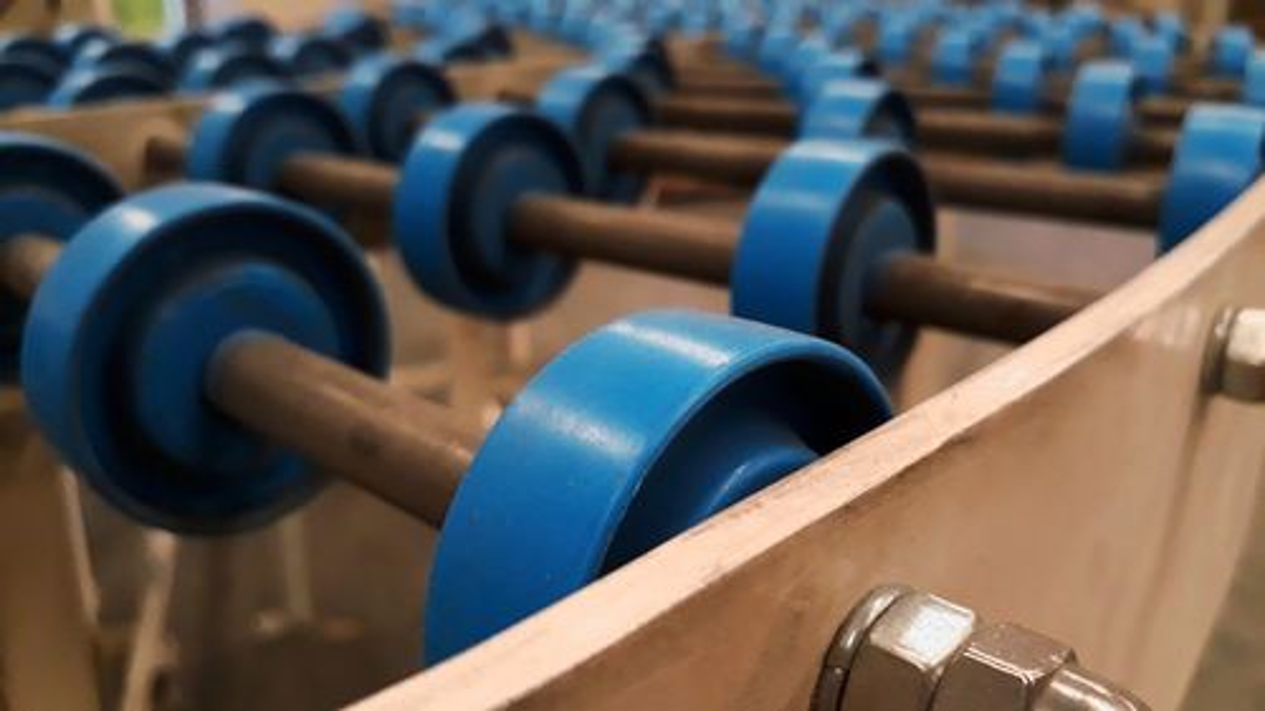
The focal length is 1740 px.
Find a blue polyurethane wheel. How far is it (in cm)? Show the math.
Pixel: (633, 459)
Edges: (431, 575), (836, 347)
Apparent size = √((836 - 431)² + (575 - 347)²) = 465 px
True size ≈ 4.2 cm
Depth = focal length × true size / apparent size = 1740 × 4.2 / 465 = 15.7 cm
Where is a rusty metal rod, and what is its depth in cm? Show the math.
Pixel: (722, 244)
Edges: (514, 213), (1071, 315)
Apparent size = √((1071 - 514)² + (315 - 213)²) = 566 px
True size ≈ 9.9 cm
Depth = focal length × true size / apparent size = 1740 × 9.9 / 566 = 30.4 cm
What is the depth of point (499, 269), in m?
0.35
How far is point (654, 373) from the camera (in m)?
0.15
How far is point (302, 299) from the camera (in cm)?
26.9
